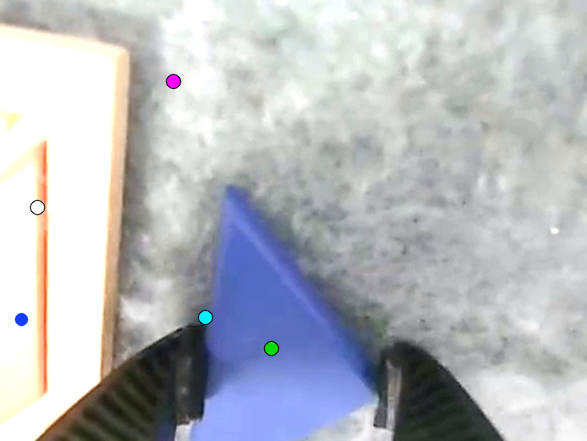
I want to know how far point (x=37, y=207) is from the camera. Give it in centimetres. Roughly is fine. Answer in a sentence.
That's 10 centimeters.
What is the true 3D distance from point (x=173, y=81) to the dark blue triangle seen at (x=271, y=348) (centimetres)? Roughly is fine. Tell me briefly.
About 5 centimeters, straight-line.
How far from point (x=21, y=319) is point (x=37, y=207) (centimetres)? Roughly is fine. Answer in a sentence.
They're about 2 centimeters apart.
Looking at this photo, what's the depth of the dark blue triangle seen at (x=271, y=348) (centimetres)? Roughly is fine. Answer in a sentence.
It's about 11 centimeters away.
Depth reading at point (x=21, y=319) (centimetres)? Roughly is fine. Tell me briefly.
Estimated at 11 centimeters.
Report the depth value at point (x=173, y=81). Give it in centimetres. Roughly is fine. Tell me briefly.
10 centimeters or so.
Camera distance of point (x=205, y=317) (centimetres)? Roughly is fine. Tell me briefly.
12 centimeters, roughly.
